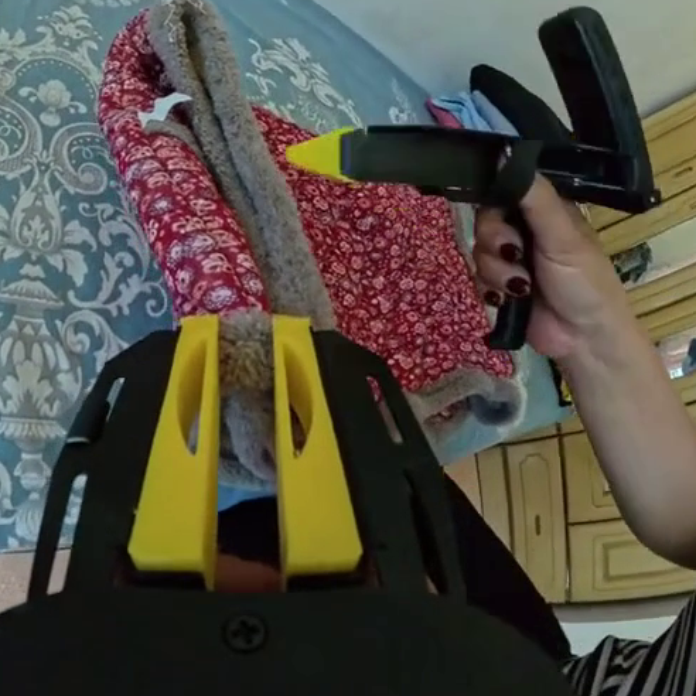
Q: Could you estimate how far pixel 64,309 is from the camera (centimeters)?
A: about 21.7 centimeters
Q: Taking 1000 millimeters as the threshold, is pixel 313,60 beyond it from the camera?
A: nope
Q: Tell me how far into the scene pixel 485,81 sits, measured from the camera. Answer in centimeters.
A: about 92.5 centimeters
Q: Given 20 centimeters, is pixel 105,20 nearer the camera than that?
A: nope
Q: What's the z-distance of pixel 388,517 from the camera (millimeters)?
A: about 73 millimeters
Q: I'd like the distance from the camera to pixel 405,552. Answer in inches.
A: about 2.7 inches
